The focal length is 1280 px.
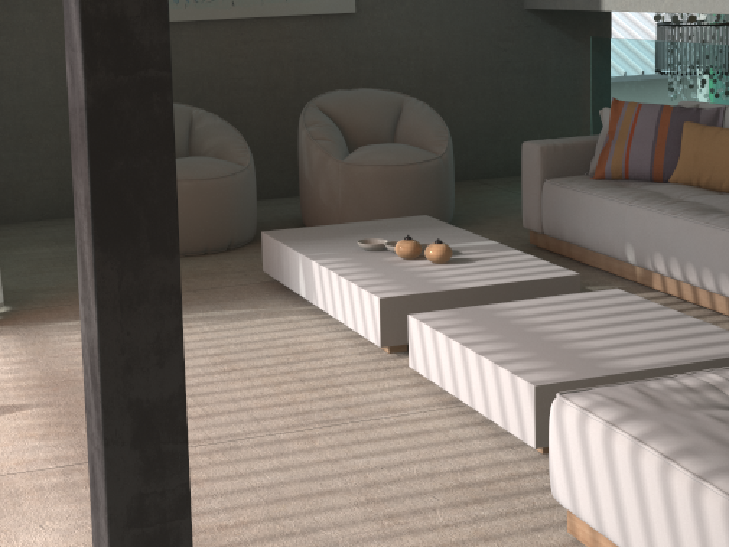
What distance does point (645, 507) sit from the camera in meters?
3.14

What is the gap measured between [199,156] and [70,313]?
1.65 metres

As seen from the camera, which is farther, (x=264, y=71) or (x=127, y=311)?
(x=264, y=71)

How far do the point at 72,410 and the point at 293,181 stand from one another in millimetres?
4294

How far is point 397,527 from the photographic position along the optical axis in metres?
3.63

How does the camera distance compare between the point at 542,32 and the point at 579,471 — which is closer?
the point at 579,471

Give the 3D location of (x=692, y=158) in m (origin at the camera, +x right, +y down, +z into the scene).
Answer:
(1.60, -0.58, 6.43)

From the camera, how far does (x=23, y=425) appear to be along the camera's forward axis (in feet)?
14.5

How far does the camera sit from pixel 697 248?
5.68m

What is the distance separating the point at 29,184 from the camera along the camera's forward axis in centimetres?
796

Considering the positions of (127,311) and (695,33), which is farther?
(695,33)

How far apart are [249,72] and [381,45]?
3.20 ft

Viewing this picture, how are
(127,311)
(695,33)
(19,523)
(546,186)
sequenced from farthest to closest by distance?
(695,33) → (546,186) → (19,523) → (127,311)

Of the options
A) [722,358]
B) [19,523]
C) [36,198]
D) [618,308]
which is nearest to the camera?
[19,523]

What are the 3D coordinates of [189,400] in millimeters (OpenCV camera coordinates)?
(-635, 459, 4662)

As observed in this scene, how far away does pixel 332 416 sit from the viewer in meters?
4.49

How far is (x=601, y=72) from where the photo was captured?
9215mm

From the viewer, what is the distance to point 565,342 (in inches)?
175

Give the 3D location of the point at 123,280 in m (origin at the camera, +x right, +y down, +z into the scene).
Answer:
(-0.33, 0.01, 1.72)

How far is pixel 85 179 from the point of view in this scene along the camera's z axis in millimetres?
1689

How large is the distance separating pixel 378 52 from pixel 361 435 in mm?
4847

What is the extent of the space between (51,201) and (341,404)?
4035mm

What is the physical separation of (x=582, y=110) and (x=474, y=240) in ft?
12.1
